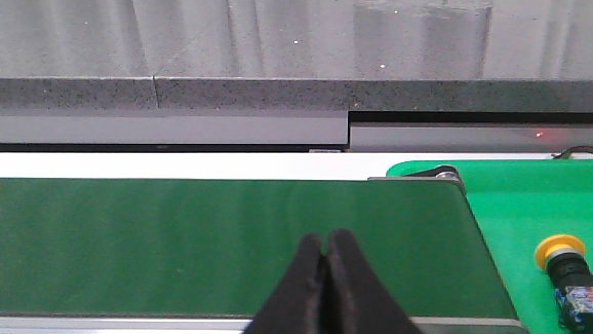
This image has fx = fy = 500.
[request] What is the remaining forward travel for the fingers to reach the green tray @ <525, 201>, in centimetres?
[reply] 35.7 centimetres.
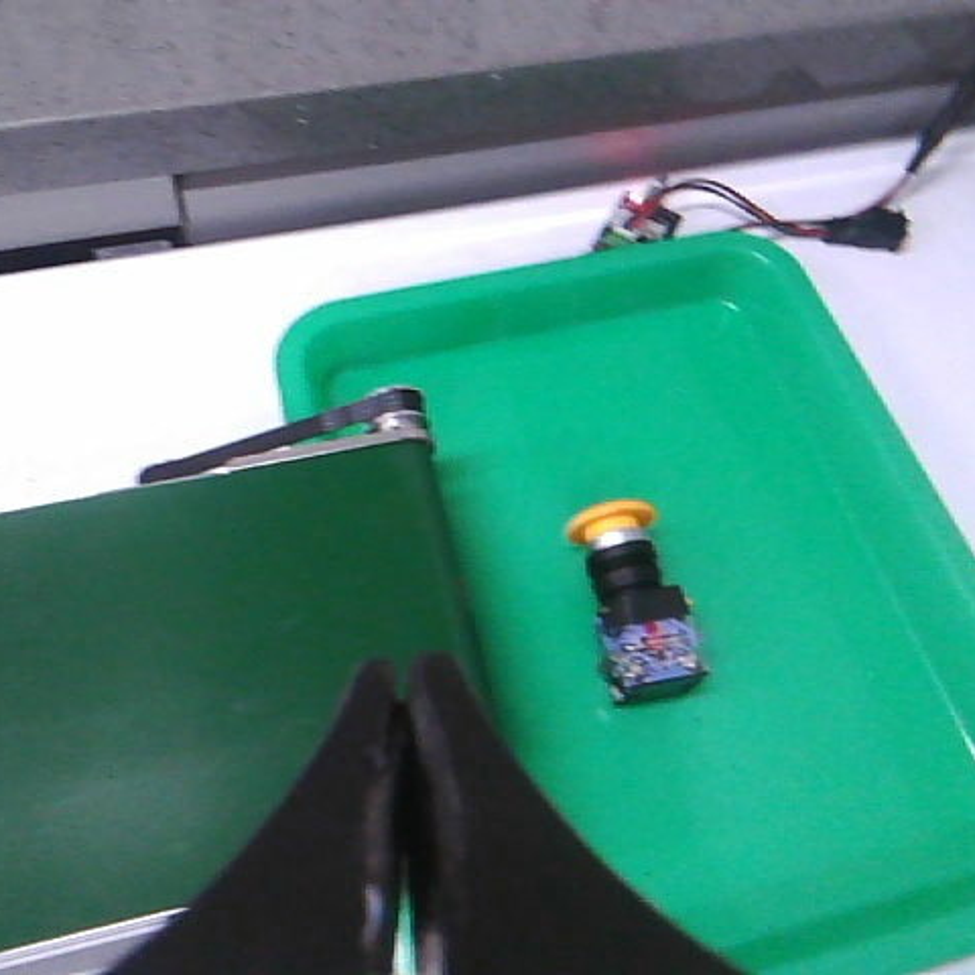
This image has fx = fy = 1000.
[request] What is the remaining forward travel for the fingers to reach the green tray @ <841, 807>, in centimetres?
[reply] 21.4 centimetres.
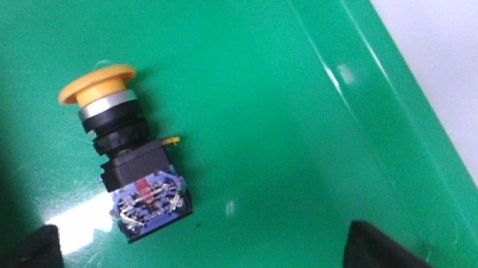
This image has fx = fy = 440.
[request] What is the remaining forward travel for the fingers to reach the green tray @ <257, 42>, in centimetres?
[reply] 15.0 centimetres.
